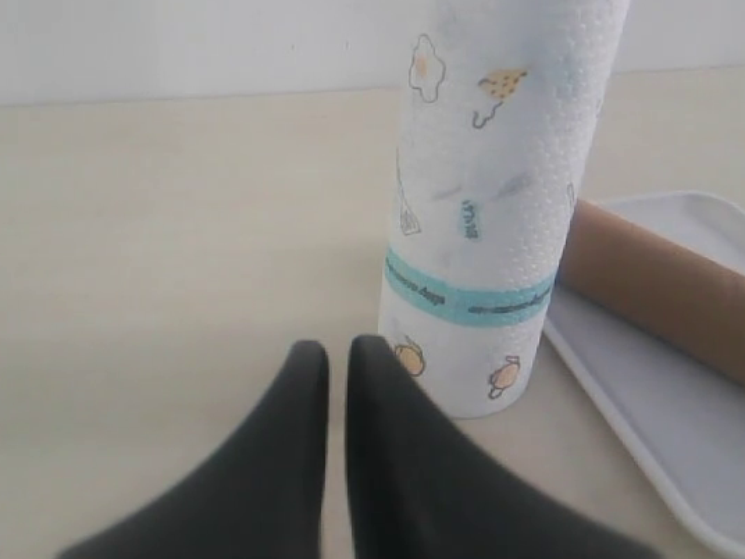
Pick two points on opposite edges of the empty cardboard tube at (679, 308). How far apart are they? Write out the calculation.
Physical size ≈ 4.7 cm
Edges: (663, 338), (707, 259)
Size in pixels = √((707 − 663)² + (338 − 259)²) = 90 px
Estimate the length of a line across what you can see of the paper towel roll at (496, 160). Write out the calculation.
Physical size ≈ 7.6 cm
Edges: (400, 134), (580, 183)
Size in pixels = √((580 − 400)² + (183 − 134)²) = 187 px
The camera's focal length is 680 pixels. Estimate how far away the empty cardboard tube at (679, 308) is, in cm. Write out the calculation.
Depth = focal length × physical size ÷ size in pixels = 680 × 4.7 ÷ 90 = 35.5 cm
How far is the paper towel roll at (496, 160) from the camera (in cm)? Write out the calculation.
Depth = focal length × physical size ÷ size in pixels = 680 × 7.6 ÷ 187 = 27.6 cm
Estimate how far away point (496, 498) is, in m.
0.068
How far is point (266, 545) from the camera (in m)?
0.056
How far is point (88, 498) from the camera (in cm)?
30.0
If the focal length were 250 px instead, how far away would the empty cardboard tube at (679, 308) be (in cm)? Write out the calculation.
Depth = focal length × physical size ÷ size in pixels = 250 × 4.7 ÷ 90 = 13.1 cm
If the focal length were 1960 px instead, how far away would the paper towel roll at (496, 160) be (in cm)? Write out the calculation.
Depth = focal length × physical size ÷ size in pixels = 1960 × 7.6 ÷ 187 = 79.7 cm
